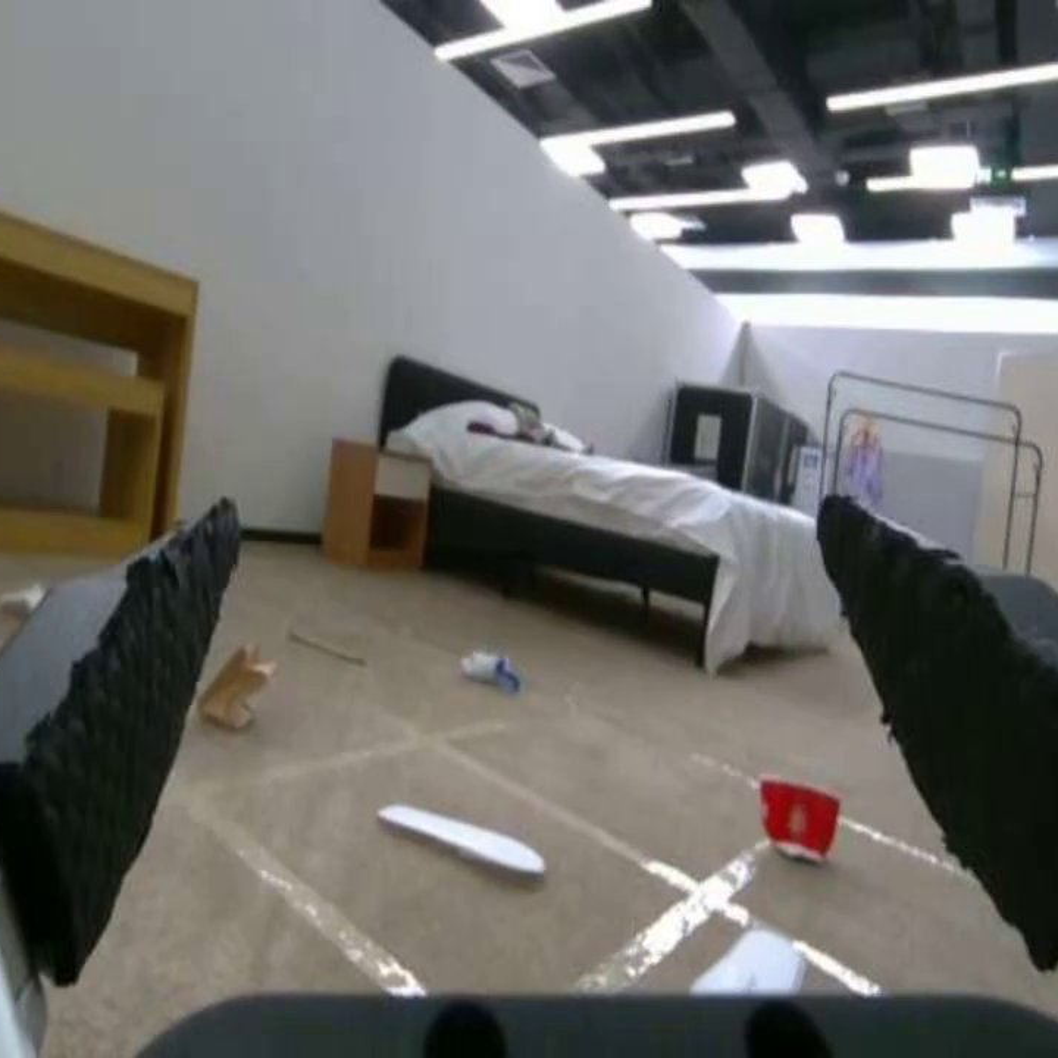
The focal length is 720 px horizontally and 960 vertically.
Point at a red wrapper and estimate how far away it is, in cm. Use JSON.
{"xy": [798, 813], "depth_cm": 127.0}
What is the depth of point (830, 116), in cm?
676.3
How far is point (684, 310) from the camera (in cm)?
619.5
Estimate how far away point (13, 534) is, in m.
2.166
